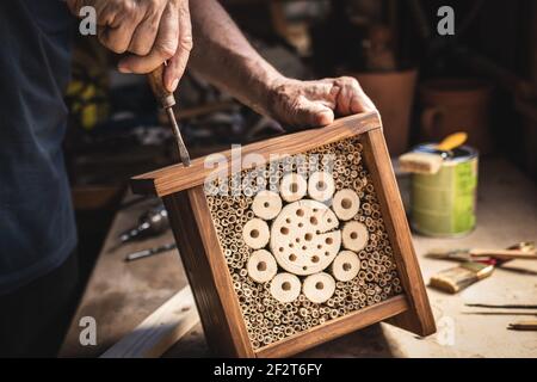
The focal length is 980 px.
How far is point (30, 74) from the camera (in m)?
1.300
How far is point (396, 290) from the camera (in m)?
1.181
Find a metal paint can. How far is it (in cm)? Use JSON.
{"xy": [445, 195], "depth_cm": 144.7}
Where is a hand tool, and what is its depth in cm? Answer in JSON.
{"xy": [471, 266], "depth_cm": 132.7}
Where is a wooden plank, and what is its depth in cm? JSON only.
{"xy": [259, 148], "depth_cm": 108.7}
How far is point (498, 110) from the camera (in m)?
1.955
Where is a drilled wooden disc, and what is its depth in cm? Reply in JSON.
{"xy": [306, 238], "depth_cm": 114.9}
